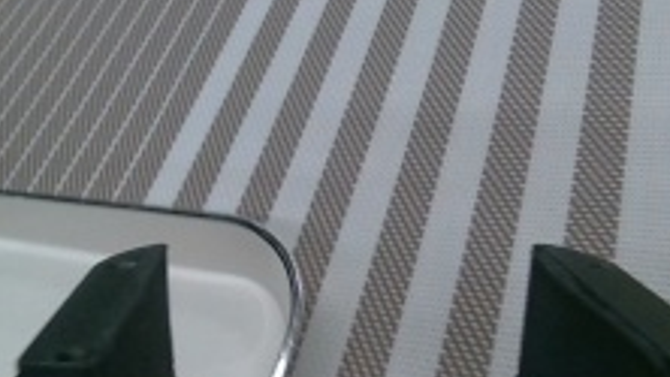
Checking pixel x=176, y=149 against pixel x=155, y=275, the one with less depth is pixel x=155, y=275.
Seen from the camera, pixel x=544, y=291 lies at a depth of 0.095m.
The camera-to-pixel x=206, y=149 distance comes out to 0.212m.
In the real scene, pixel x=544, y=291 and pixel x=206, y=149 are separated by 0.140m, point to point.
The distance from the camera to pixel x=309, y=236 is 0.180m.
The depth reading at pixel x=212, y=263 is 0.179m.
